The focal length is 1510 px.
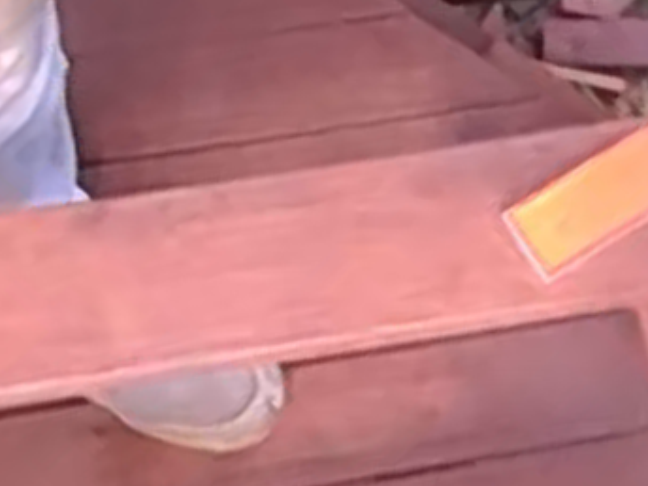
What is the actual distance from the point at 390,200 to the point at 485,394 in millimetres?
385

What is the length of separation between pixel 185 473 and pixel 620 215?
1.566 feet

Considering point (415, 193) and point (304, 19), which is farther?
point (304, 19)

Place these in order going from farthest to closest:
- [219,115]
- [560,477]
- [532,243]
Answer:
[219,115], [560,477], [532,243]

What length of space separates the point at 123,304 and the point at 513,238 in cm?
18.2

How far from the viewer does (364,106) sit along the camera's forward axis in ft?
3.779

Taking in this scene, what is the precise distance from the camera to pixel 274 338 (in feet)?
2.293

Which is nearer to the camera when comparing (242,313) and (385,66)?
(242,313)

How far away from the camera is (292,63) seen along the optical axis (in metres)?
1.163

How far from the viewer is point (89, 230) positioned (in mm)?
714

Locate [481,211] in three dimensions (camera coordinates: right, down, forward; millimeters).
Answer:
(74, -15, 714)

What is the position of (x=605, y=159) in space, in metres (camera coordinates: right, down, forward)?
(0.132, -0.039, 0.703)

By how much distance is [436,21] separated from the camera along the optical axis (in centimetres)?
117.9

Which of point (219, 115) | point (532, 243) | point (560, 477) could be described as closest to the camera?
point (532, 243)

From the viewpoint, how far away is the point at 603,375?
105.8cm

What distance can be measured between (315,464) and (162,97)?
30.1 centimetres

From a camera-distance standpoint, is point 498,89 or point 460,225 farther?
point 498,89

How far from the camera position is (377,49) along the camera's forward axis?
1165mm

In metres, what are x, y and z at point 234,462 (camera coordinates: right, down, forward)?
(-0.062, 0.153, 1.069)

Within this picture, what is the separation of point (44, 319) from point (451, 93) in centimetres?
52.6

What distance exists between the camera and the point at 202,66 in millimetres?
1161

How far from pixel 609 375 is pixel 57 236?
48.1 cm

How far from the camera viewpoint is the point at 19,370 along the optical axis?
0.697 meters
